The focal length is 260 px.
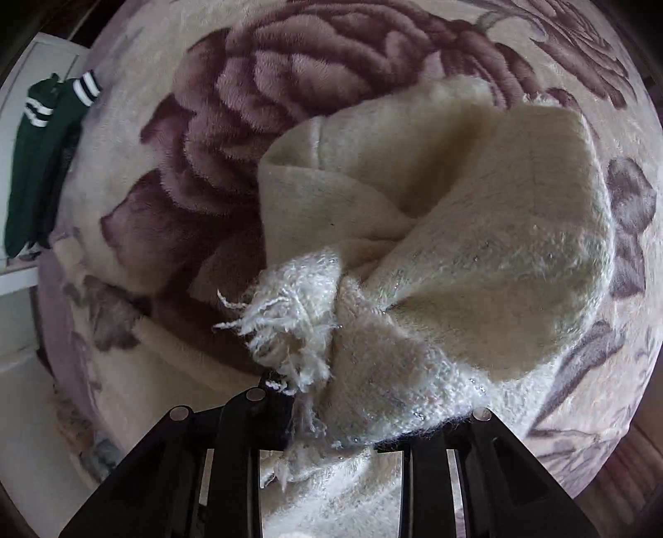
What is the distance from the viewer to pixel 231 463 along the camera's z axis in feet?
0.159

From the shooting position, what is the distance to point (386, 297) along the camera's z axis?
3.23 inches

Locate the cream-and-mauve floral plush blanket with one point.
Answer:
(249, 103)

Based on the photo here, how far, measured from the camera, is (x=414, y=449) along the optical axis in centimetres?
5.4

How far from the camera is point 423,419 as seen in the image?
5.6cm

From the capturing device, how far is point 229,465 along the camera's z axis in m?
0.048

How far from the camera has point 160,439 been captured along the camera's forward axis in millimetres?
51
